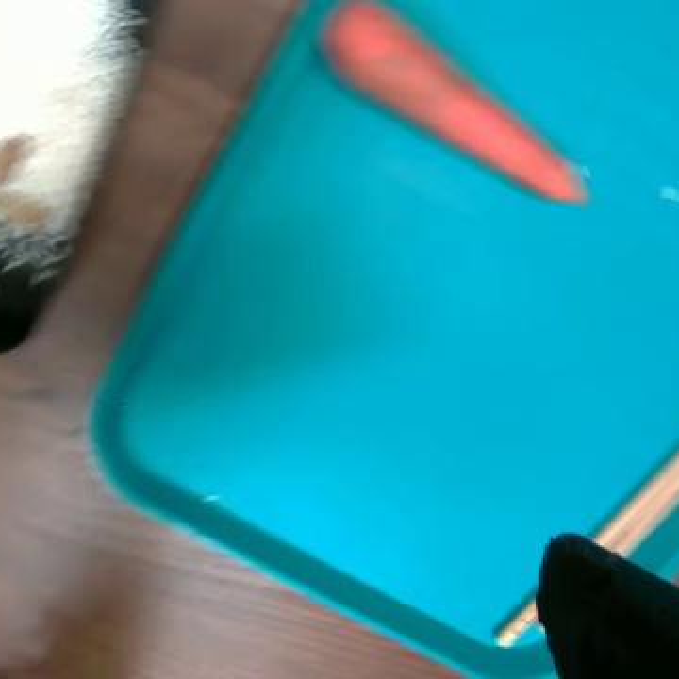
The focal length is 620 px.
Question: For alignment with the teal serving tray at [430, 351], is a left correction of the hand required? Answer yes or no.
Answer: no

Question: How much more must the gripper move forward for its fingers to be level with the teal serving tray at [430, 351], in mm?
Answer: 191

